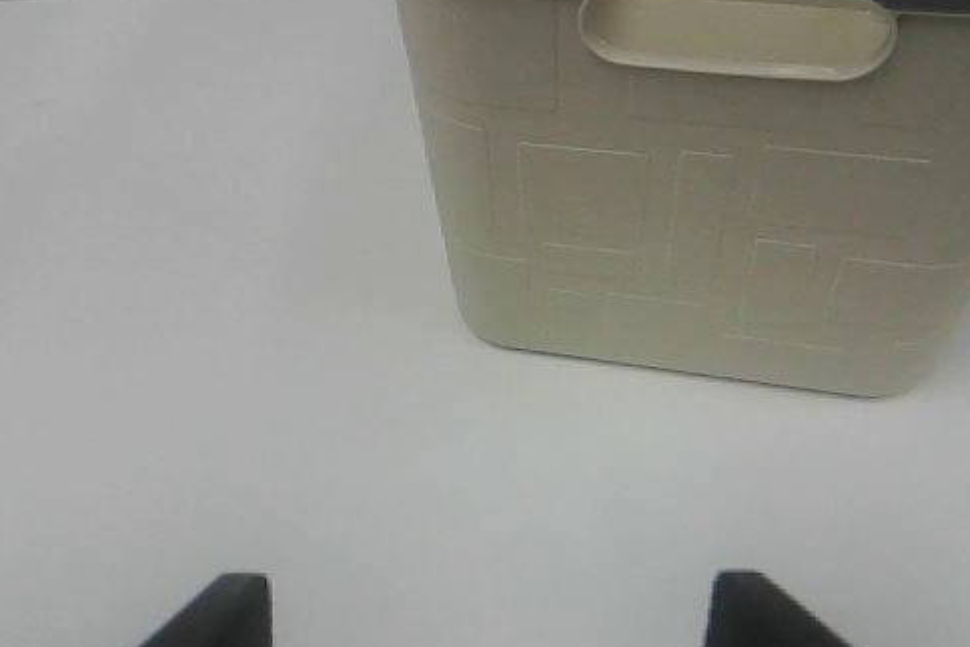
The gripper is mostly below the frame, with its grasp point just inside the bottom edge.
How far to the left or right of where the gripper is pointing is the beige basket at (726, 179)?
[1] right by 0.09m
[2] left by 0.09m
[1]
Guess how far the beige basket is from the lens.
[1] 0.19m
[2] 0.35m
[2]
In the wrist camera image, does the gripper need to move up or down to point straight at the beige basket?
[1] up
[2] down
[1]
